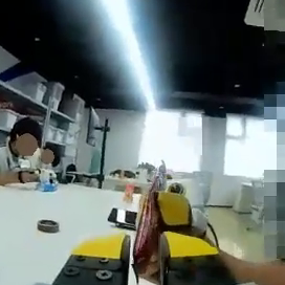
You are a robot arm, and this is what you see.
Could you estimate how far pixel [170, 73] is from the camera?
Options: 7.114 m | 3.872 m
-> 3.872 m
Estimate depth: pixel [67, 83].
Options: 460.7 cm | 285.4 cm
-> 460.7 cm
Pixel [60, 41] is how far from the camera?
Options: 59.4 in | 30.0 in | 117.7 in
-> 117.7 in
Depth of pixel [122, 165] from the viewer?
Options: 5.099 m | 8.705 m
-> 5.099 m
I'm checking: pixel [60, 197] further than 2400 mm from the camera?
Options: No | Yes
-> No
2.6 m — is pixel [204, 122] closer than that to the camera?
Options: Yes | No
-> No
